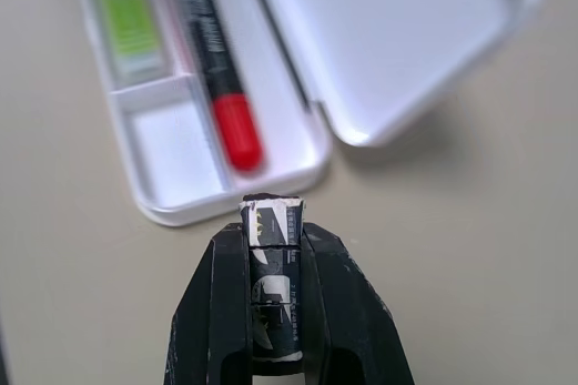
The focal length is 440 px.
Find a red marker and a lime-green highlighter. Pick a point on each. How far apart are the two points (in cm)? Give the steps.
Red marker: at (230, 105), depth: about 19.3 cm
Lime-green highlighter: at (139, 61), depth: about 20.5 cm
Gap across the image: about 4.9 cm
Depth gap = 20.5 - 19.3 = 1.2 cm
Straight-line distance = sqrt(gap across the image^2 + depth gap^2) = sqrt(4.9^2 + 1.2^2) = 5.0 cm
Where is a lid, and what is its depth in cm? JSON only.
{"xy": [381, 26], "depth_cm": 17.0}
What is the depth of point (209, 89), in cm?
19.9
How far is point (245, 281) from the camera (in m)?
0.095
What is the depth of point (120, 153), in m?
0.199
